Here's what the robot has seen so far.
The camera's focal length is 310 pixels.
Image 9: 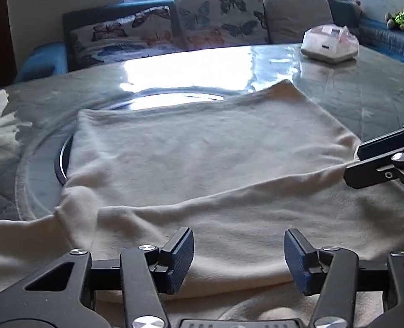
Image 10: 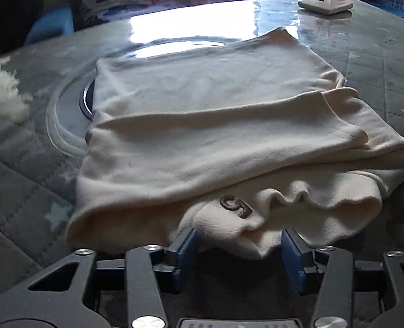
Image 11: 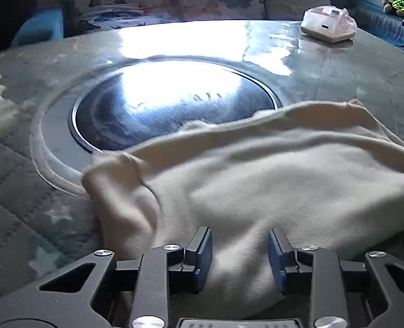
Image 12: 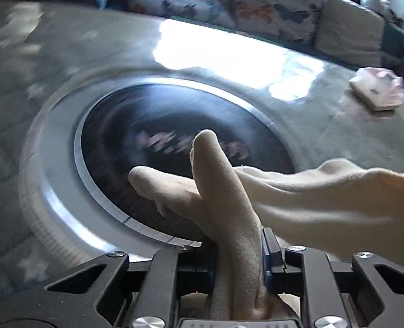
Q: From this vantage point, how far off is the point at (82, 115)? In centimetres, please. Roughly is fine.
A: Approximately 30cm
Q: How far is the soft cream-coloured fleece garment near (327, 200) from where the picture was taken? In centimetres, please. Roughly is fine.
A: Approximately 22cm
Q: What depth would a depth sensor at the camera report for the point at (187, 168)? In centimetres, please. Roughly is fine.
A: Approximately 29cm
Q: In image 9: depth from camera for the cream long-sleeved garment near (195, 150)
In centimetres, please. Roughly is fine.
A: Approximately 30cm
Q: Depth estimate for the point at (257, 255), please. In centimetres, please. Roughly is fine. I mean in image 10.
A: Approximately 16cm
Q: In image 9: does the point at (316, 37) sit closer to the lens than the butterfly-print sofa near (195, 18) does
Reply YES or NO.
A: YES
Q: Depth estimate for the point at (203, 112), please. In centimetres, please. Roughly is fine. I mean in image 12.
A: Approximately 36cm
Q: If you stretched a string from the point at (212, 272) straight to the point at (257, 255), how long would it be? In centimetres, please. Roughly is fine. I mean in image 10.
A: Approximately 3cm
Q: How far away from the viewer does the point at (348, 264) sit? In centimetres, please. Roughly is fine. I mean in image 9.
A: Approximately 8cm
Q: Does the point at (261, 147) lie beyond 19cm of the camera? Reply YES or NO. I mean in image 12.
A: YES
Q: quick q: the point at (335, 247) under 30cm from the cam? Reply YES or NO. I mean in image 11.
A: YES
